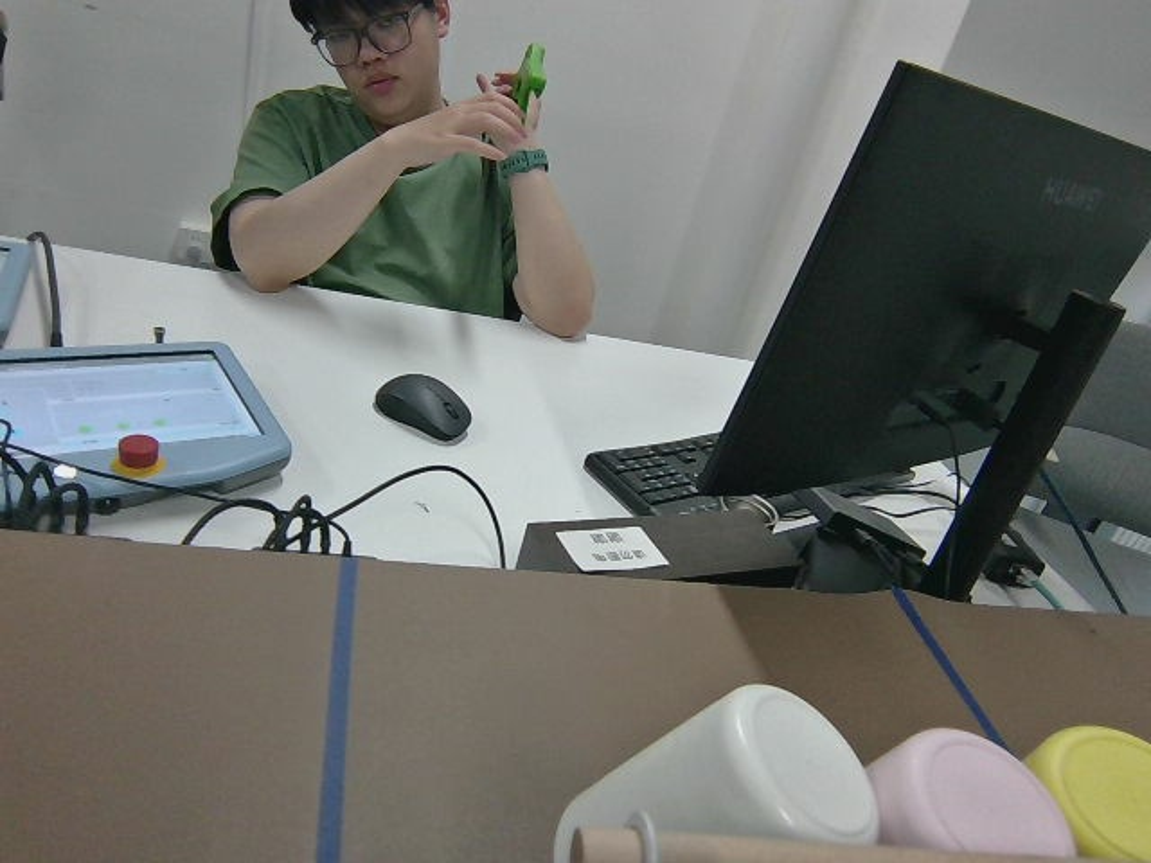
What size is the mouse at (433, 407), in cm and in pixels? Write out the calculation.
Actual span ≈ 9.8 cm
Opposite edges: (384, 385), (469, 424)
Span in the image = √((469 − 384)² + (424 − 385)²) = 94 px
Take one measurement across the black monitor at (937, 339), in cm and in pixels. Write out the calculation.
Actual span ≈ 30.7 cm
Opposite edges: (874, 473), (1044, 114)
Span in the image = √((1044 − 874)² + (473 − 114)²) = 397 px
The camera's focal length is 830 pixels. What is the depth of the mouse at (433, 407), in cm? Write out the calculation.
Depth = focal length × actual span ÷ span in the image = 830 × 9.8 ÷ 94 = 86.5 cm
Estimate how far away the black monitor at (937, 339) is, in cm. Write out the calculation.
Depth = focal length × actual span ÷ span in the image = 830 × 30.7 ÷ 397 = 64.2 cm
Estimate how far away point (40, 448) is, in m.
0.637
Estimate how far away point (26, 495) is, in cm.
50.2
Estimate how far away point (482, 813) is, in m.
0.381
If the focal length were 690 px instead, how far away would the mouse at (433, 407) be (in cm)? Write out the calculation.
Depth = focal length × actual span ÷ span in the image = 690 × 9.8 ÷ 94 = 71.9 cm
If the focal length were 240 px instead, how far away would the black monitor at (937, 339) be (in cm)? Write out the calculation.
Depth = focal length × actual span ÷ span in the image = 240 × 30.7 ÷ 397 = 18.6 cm
